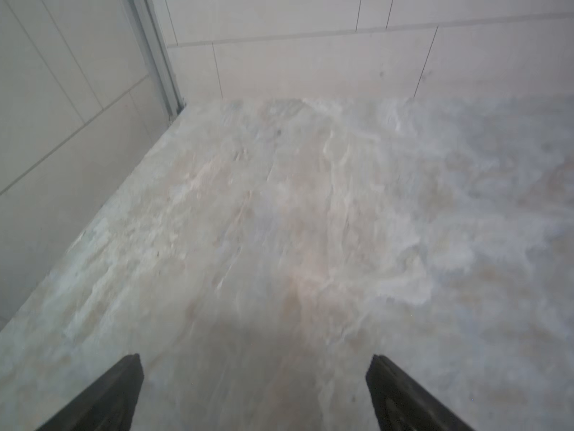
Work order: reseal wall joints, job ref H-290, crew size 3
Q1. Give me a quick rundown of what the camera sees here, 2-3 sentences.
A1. A bare, marble-patterned surface in mottled grey, beige and white fills most of the view. Pale walls with thin dark seam lines rise behind it and on the left. Two dark gripper fingertips show at the bottom edge, and no loose objects are on the surface.

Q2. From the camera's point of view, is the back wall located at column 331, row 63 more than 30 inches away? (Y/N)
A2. N.

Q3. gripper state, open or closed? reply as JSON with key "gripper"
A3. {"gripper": "open"}

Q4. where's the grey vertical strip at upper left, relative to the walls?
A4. It's in the corner, between the left wall and the back wall.

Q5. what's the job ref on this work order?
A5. H-290

